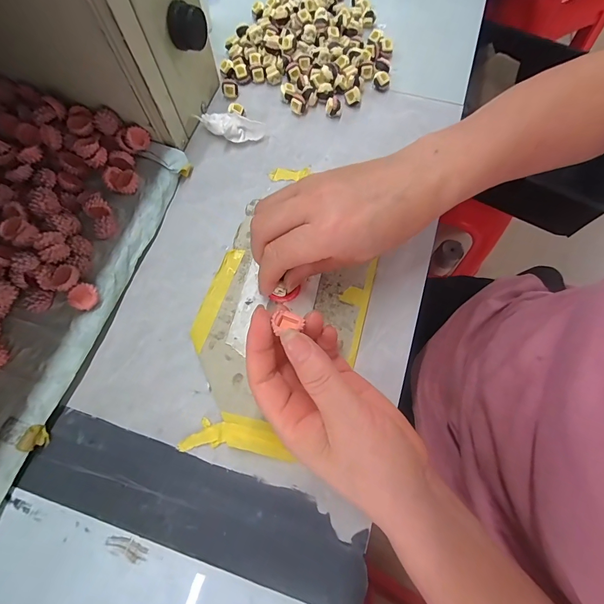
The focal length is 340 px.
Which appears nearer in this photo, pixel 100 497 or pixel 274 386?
pixel 274 386

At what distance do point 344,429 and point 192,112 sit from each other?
0.321 m

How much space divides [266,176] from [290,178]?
0.075ft

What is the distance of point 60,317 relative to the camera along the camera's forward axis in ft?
0.854

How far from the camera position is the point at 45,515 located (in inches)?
8.84

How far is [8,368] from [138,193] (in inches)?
6.62

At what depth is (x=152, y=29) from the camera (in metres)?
0.251

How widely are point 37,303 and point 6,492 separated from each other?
0.129 m

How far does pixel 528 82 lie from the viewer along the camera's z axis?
25.9 cm

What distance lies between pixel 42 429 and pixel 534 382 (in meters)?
0.370

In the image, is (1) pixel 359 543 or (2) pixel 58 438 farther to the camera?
(2) pixel 58 438

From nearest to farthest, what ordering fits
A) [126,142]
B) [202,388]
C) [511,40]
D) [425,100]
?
[202,388] → [126,142] → [425,100] → [511,40]

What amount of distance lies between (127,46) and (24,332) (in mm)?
220

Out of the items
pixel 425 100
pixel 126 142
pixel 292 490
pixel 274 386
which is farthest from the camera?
pixel 425 100

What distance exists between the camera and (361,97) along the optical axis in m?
0.349

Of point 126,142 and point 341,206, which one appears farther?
point 126,142

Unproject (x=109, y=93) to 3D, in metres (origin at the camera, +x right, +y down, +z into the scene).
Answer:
(-0.158, -0.171, 0.278)

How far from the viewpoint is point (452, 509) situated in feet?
0.662

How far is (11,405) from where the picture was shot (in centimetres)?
23.6

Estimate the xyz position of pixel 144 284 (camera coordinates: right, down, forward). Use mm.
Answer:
(-133, -14, 286)

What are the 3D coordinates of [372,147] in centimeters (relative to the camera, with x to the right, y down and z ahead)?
(6.8, -14.9, 32.6)

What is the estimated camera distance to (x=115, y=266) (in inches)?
10.83

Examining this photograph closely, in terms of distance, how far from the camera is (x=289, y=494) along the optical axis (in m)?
0.228
